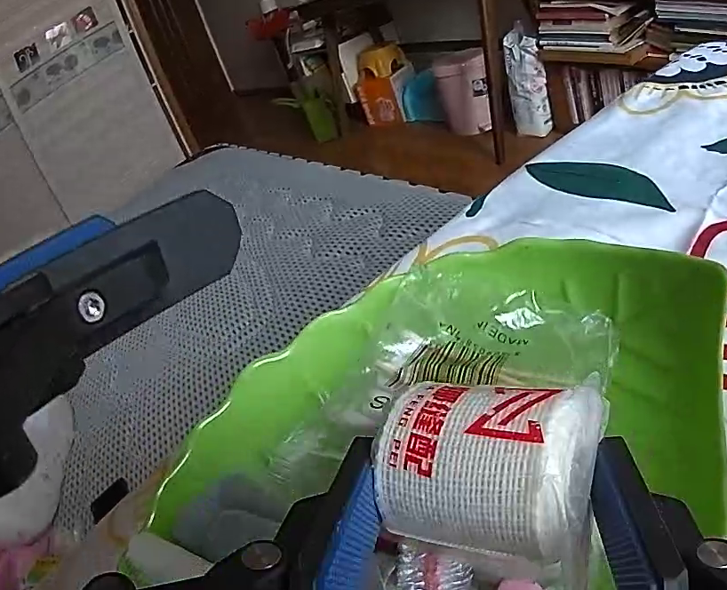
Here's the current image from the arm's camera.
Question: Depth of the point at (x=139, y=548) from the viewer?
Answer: 0.15 m

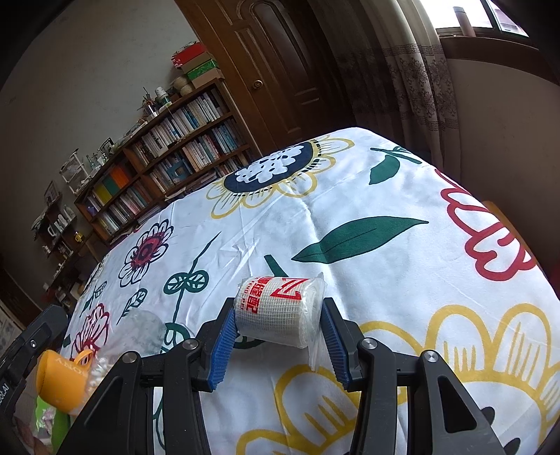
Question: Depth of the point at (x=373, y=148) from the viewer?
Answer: 0.25 m

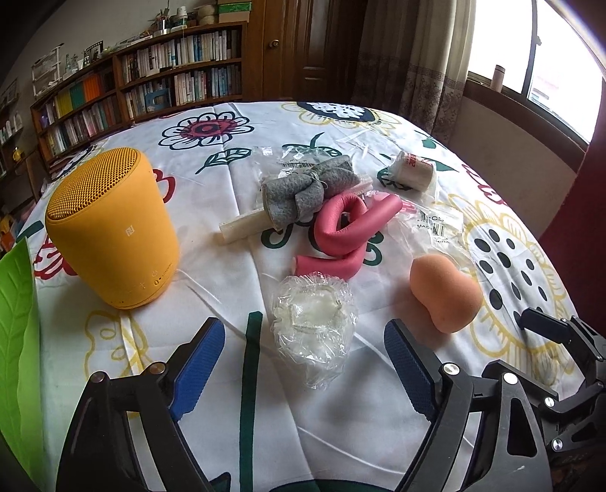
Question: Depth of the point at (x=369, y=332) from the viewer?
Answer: 0.13 m

